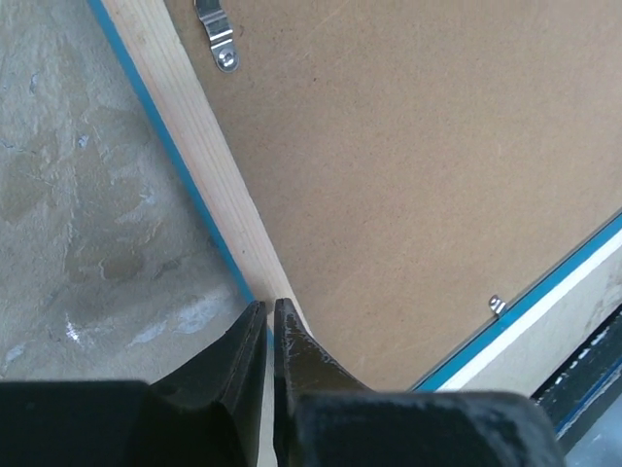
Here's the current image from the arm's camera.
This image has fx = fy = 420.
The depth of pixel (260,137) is 146 millimeters.
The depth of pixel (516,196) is 232 millimeters.
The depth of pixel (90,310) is 140 millimeters.
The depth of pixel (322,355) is 92 millimeters.
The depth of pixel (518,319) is 266 millimeters.
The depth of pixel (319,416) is 33 millimeters.
